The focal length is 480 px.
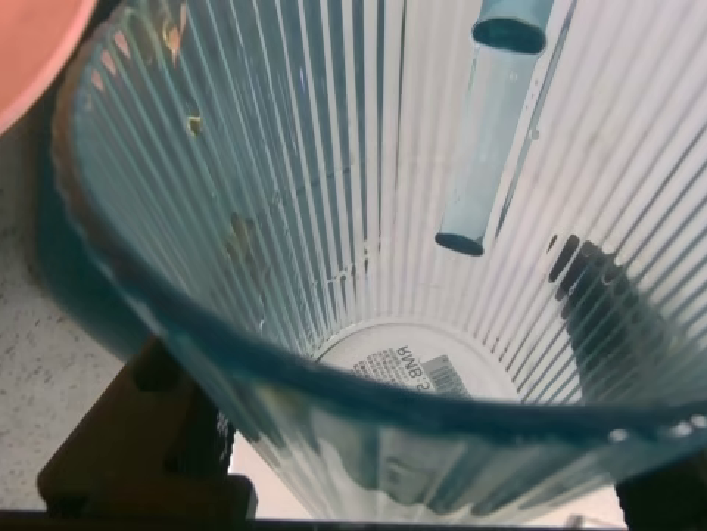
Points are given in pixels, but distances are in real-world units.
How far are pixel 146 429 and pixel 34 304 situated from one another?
17.1 cm

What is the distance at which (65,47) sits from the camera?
0.098m

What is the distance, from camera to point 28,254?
19.8cm

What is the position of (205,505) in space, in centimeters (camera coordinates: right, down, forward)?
(-1.9, 3.1, 6.1)

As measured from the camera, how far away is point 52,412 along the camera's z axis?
235 millimetres

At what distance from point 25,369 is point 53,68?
0.545 feet

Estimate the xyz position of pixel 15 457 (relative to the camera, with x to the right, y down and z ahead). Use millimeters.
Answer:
(-152, 86, 217)

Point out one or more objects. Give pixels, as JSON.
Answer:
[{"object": "cup", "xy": [389, 221]}]

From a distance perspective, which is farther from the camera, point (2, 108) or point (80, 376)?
point (80, 376)

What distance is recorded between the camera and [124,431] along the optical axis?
7.2 cm

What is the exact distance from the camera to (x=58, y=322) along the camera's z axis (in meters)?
0.224

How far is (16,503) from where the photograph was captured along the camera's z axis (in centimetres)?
22.5

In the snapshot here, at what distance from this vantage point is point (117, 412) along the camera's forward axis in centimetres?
7.5

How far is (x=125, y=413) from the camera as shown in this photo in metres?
0.075
